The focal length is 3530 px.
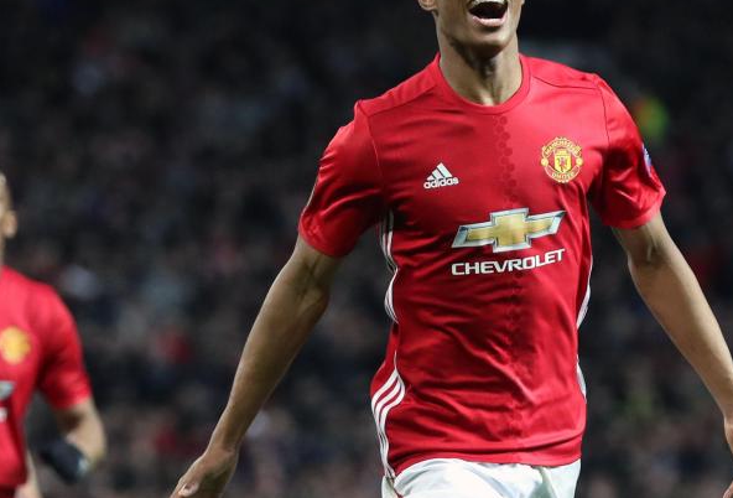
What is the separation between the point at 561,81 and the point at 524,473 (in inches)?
46.6

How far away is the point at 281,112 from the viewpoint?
129ft

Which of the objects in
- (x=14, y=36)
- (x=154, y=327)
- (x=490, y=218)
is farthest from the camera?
(x=14, y=36)

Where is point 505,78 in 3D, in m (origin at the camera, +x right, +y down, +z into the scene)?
(0.41, -0.50, 10.30)

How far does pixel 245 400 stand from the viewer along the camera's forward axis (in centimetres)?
1024

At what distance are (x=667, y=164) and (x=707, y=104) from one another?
73.2 inches

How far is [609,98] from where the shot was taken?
34.3 feet

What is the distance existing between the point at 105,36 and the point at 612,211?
3065cm

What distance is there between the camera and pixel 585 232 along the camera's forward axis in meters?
10.4

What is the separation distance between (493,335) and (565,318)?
30 cm

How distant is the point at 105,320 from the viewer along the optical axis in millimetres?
32582

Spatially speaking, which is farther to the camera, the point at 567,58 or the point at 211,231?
the point at 567,58

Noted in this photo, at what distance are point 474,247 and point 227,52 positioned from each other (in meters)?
30.8

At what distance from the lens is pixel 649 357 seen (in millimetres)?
33654

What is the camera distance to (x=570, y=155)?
1013 cm

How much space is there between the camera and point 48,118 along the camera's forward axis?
124 ft

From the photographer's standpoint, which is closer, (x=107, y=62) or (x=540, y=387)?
(x=540, y=387)

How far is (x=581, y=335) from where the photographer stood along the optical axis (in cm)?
3427

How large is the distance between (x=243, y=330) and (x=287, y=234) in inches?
107

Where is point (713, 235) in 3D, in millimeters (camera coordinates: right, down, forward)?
(3625, -136, 36956)

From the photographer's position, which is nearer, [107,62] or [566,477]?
[566,477]

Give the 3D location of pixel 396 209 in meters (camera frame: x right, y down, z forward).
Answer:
(0.09, -0.11, 10.16)

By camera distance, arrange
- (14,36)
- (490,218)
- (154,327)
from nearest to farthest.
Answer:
(490,218)
(154,327)
(14,36)
